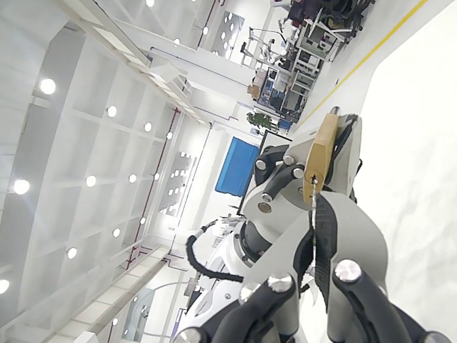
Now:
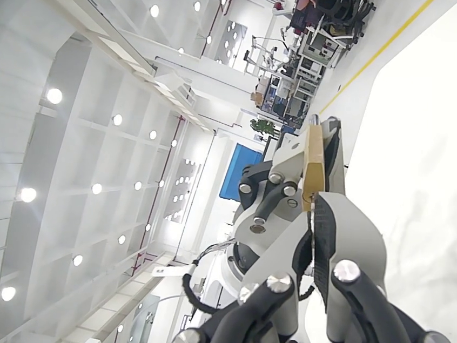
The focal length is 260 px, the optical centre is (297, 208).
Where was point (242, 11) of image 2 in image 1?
[239, 1]
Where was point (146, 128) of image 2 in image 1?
[141, 120]
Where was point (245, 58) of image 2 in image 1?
[242, 50]
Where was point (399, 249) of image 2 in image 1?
[394, 242]
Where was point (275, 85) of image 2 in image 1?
[272, 78]
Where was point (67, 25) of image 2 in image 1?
[61, 14]
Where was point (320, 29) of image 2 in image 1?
[318, 22]
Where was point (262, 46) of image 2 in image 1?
[260, 38]
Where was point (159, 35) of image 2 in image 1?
[155, 25]
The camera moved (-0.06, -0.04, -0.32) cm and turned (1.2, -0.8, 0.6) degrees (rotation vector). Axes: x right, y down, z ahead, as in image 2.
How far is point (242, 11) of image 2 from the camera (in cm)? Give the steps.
In image 1: (239, 1)
Lens distortion: too large to triangulate
Depth ~ 572.1 cm
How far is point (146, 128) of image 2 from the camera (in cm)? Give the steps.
In image 1: (141, 120)
Lens distortion: small
With the camera's turn undone = (141, 120) rotated by (-1.2, 0.8, -0.6) degrees = (146, 128)
Parallax in x = 146 - 146 = 0 px, too small to triangulate
Depth ~ 500.8 cm
